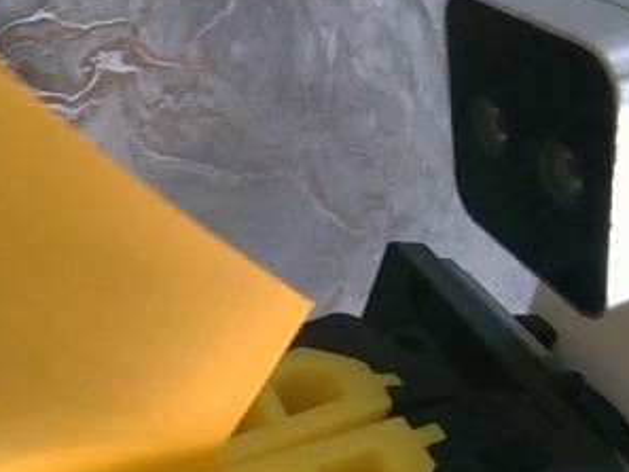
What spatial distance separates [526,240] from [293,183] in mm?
84

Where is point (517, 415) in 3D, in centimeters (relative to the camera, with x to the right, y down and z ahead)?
(3.1, 2.8, 13.3)

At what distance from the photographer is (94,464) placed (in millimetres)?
109

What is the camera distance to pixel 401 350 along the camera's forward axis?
14.8 cm

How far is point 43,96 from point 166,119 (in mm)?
33

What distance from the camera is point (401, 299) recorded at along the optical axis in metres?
0.167

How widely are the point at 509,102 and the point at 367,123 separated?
0.122 meters

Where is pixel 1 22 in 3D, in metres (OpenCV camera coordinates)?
(-0.044, -0.030, 0.114)

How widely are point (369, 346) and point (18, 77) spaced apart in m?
0.073

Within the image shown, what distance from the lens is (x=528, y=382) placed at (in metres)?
0.141

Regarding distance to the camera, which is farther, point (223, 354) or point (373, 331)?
point (373, 331)

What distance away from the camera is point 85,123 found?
0.435ft

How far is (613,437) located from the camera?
13.9cm

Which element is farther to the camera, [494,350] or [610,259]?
[494,350]

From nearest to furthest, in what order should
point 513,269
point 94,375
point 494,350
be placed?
point 94,375 → point 494,350 → point 513,269

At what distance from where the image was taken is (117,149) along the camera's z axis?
5.56 inches

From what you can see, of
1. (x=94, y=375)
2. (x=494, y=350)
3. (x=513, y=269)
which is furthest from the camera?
(x=513, y=269)

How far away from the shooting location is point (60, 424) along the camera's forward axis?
0.103 m

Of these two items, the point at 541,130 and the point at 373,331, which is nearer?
the point at 541,130

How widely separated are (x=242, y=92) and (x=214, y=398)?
0.081 metres

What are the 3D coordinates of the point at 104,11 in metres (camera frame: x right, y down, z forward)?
(-0.034, -0.036, 0.133)

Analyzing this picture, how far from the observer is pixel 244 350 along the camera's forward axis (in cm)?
11.3
